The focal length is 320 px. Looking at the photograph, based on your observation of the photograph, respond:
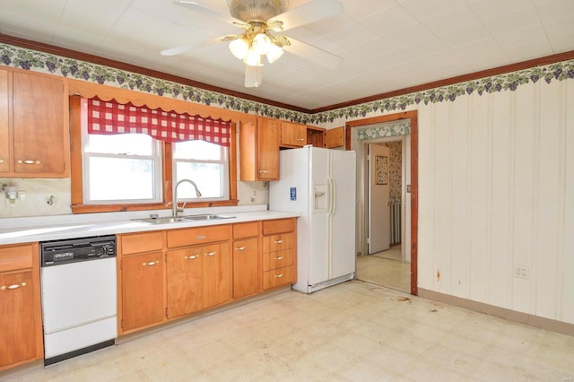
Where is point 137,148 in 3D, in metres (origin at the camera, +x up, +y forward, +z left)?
(0.43, 3.22, 1.51)

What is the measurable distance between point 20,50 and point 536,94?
4425mm

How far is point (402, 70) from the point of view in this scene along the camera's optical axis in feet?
10.5

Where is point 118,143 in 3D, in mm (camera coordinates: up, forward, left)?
(460, 3111, 1643)

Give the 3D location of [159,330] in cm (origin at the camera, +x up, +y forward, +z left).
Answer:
(-121, 277, 111)

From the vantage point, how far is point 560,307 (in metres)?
2.78

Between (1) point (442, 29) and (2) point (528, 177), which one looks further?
(2) point (528, 177)

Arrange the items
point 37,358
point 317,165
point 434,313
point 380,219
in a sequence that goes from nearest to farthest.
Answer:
point 37,358 → point 434,313 → point 317,165 → point 380,219

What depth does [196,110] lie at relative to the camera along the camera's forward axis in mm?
3447

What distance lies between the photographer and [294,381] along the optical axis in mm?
2076

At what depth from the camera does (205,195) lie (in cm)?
375

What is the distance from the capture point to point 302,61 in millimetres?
2947

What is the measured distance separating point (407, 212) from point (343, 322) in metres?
2.85

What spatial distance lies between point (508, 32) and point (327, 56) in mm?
1470

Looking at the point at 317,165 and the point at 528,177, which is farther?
the point at 317,165

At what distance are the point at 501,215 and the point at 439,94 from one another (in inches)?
56.2

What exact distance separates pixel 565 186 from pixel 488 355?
5.26 feet

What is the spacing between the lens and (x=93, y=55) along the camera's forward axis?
284 centimetres

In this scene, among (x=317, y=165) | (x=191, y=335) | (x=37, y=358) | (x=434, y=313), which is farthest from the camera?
(x=317, y=165)

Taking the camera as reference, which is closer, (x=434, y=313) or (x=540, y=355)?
(x=540, y=355)

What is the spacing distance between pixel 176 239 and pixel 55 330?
102 centimetres

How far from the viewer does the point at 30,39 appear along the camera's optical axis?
2.53 metres

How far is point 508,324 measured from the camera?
2949 mm
